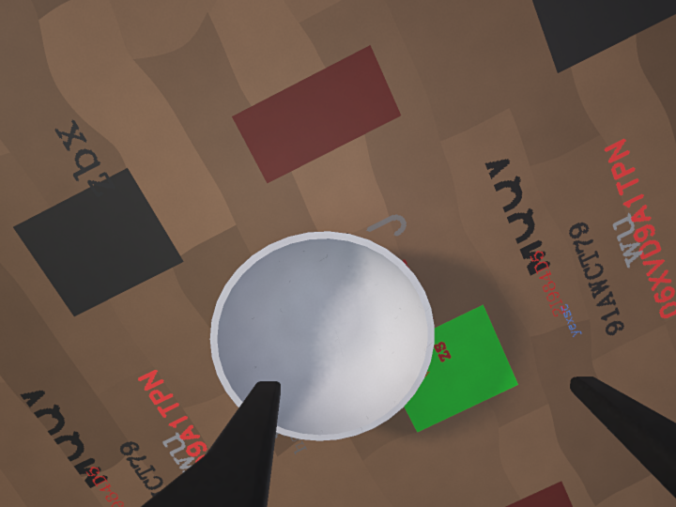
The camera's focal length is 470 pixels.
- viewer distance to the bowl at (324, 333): 22.8 centimetres
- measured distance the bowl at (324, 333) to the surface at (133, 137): 12.5 centimetres
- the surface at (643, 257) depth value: 23.4 centimetres
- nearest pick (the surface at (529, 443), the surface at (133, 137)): The surface at (133, 137)
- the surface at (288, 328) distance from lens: 22.7 centimetres
